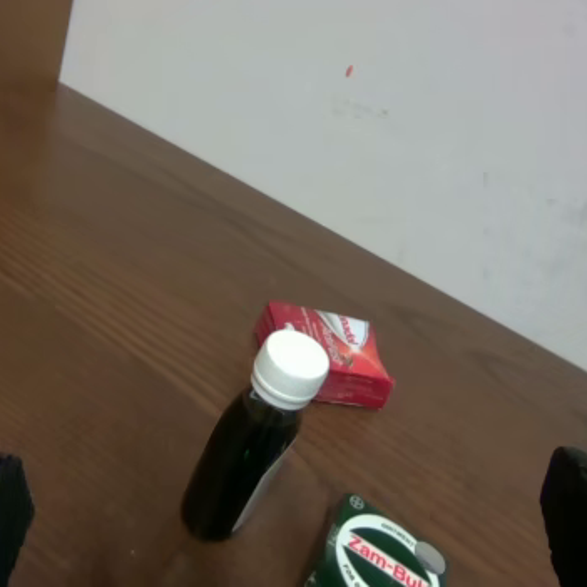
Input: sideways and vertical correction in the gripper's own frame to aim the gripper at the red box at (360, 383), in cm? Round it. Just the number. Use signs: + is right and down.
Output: (6, 15)
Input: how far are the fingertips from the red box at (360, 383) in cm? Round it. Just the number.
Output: 29
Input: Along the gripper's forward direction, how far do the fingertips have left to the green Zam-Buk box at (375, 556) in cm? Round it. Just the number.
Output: 11
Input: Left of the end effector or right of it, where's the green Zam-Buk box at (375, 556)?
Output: right
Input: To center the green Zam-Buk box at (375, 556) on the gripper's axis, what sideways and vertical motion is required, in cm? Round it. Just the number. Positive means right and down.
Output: (5, 16)
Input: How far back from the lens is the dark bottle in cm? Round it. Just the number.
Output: 23
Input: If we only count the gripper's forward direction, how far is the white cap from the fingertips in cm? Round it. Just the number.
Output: 11
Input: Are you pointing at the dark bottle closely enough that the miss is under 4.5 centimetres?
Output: No.
